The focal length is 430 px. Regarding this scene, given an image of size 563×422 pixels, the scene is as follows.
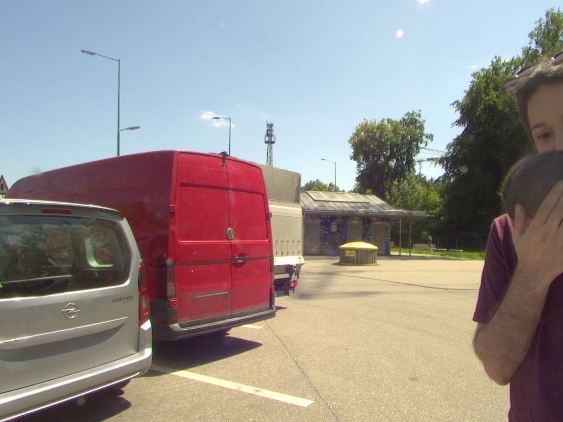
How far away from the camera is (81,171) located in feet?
20.7

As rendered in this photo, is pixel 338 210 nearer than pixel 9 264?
No

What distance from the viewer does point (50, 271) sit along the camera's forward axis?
3.41 metres

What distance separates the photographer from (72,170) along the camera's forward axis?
652 centimetres

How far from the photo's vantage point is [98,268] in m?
3.71

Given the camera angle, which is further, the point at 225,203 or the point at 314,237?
the point at 314,237

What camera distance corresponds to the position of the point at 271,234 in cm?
626

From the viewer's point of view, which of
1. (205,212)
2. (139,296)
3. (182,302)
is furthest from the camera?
(205,212)

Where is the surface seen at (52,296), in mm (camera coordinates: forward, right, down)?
(3254, -1692, 609)

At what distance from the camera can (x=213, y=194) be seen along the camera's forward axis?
17.8 feet

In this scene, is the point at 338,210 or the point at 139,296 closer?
the point at 139,296

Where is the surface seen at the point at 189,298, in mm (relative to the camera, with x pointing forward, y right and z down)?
(4981, -1052, 969)

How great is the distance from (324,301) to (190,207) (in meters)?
6.02

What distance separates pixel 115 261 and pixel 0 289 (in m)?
1.04

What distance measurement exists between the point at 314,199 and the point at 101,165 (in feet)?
81.1

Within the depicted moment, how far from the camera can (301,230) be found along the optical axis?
954 cm

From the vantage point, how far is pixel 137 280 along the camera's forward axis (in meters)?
3.96

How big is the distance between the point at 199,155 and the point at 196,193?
469 millimetres

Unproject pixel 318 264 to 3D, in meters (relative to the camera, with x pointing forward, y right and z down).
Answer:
(21.73, 1.87, 2.59)

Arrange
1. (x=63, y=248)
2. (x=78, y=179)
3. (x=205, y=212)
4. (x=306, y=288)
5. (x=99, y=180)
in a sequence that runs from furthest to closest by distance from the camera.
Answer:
(x=306, y=288) > (x=78, y=179) > (x=99, y=180) > (x=205, y=212) > (x=63, y=248)

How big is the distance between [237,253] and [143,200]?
4.24 feet

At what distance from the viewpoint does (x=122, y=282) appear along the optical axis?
12.8 feet

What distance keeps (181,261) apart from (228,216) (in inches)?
35.2
